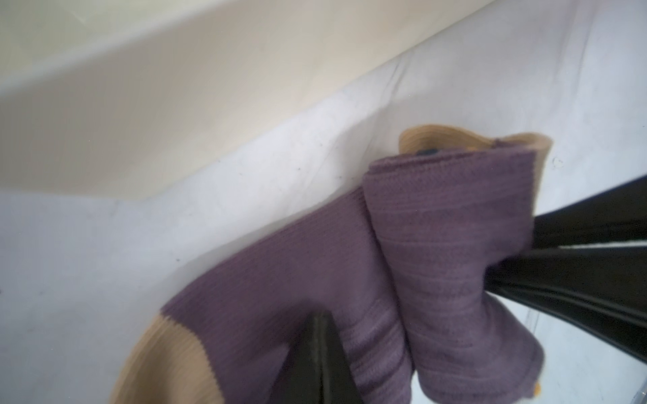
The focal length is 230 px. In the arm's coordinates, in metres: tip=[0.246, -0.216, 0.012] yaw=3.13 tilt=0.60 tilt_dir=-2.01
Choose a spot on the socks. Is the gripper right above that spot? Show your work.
Socks: at (438, 245)
Where the gripper would land: (314, 321)
Gap right in the image ≈ 0.032 m
Gap up in the image ≈ 0.035 m
Image right, in the arm's axes = (cos(yaw), sin(yaw)) = (cos(3.13), sin(3.13)) = (-1.000, 0.012)
Image up, in the arm's axes = (-sin(yaw), cos(yaw)) = (-0.012, -1.000)
Move = gap right × image right + gap up × image up = 0.032 × (-1.000, 0.012) + 0.035 × (-0.012, -1.000) = (-0.032, -0.035) m
Goal = tip + move = (0.246, -0.216) + (-0.032, -0.035) = (0.214, -0.251) m
Length of the move = √((-0.032)² + (-0.035)²) = 0.047 m
Lined up (within 0.02 m)? 0.047 ≥ 0.02, so no
